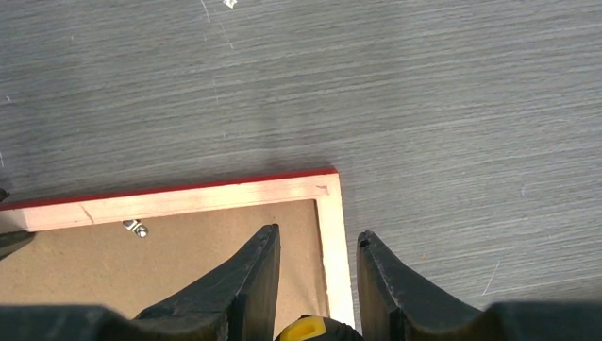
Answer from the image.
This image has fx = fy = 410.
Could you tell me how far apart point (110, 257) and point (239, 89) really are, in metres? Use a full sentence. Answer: Between point (110, 257) and point (239, 89), the distance is 0.139 m.
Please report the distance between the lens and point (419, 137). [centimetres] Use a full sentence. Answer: The estimated depth of point (419, 137) from the camera is 27.1 cm.
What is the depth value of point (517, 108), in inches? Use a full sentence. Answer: The camera sees point (517, 108) at a depth of 10.6 in.
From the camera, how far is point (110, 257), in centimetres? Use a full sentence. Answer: The distance between the lens and point (110, 257) is 27.4 cm.
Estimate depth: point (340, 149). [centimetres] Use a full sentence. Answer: The camera sees point (340, 149) at a depth of 27.3 cm.
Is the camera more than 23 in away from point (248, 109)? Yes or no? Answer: no
